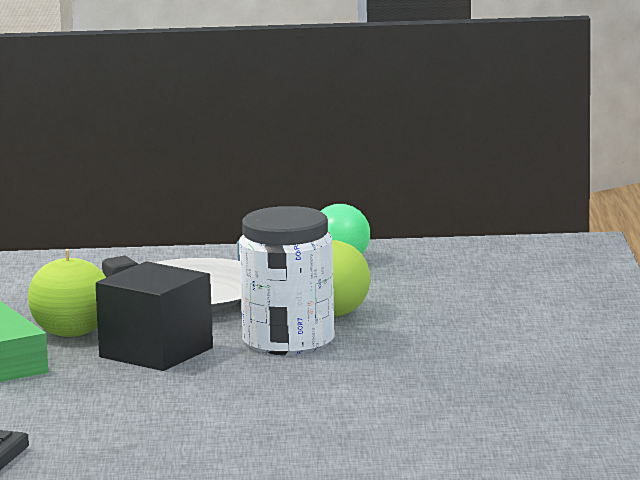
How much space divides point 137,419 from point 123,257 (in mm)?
399

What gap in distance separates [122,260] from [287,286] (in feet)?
0.966

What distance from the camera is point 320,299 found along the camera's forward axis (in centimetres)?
230.8

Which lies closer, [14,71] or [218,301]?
[218,301]

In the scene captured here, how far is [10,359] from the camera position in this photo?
7.439 feet

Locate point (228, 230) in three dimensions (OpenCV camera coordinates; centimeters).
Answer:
(-10.4, -1.1, 299.8)

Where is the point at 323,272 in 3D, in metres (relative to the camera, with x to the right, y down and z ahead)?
(0.003, 0.028, 2.305)

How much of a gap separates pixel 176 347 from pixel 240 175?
2.320 feet

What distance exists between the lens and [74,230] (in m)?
2.993

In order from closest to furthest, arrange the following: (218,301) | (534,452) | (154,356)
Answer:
(534,452) → (154,356) → (218,301)

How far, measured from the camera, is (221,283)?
2.506m

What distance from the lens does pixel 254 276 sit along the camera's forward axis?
230.0cm

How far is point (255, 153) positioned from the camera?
2.973 m

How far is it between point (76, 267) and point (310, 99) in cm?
66.1

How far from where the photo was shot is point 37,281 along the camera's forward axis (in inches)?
92.79

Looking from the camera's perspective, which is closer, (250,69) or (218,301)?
(218,301)

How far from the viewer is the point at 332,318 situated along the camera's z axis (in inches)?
91.82
